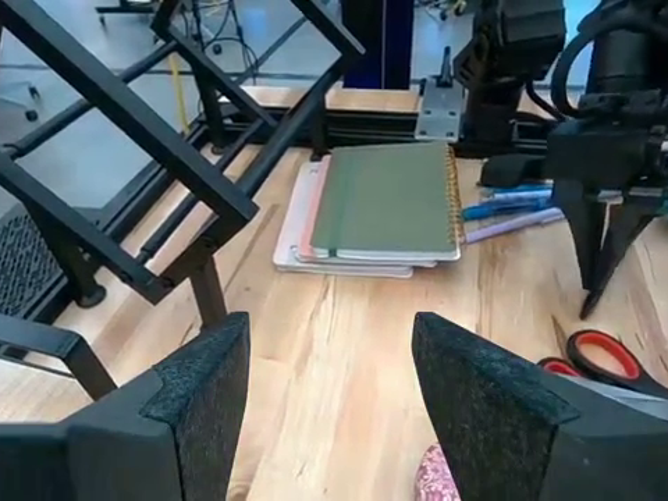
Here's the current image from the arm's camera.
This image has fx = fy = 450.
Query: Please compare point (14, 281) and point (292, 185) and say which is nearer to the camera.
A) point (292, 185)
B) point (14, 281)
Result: A) point (292, 185)
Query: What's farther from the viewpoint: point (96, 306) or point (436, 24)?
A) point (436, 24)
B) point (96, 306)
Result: A) point (436, 24)
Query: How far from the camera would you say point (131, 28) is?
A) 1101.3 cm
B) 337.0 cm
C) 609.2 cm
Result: B) 337.0 cm
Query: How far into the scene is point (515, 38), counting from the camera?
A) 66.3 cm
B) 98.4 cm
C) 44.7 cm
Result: C) 44.7 cm
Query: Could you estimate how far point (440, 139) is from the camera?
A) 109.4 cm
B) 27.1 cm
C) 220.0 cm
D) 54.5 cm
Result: D) 54.5 cm
